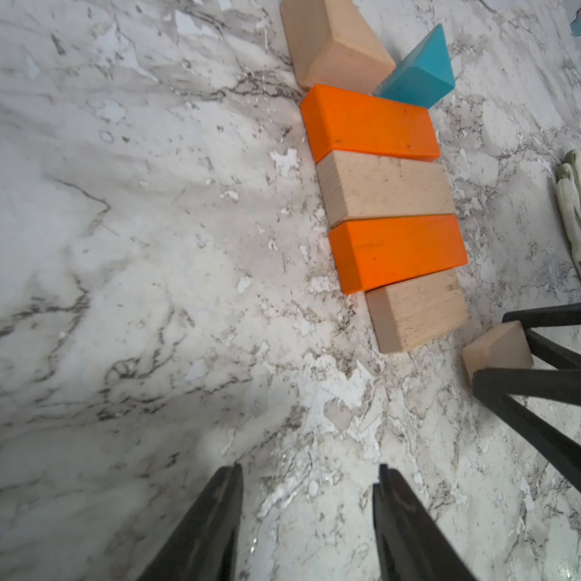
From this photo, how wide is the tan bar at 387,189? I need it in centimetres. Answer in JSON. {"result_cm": 3.0}
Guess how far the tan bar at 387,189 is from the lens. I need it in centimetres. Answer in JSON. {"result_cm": 15.8}
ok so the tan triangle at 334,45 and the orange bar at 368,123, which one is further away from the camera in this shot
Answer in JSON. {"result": "orange bar"}
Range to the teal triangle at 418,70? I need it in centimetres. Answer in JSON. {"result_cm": 17.1}
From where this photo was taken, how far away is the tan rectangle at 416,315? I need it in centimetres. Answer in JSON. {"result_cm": 15.4}
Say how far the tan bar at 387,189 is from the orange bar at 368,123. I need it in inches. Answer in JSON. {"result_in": 1.3}
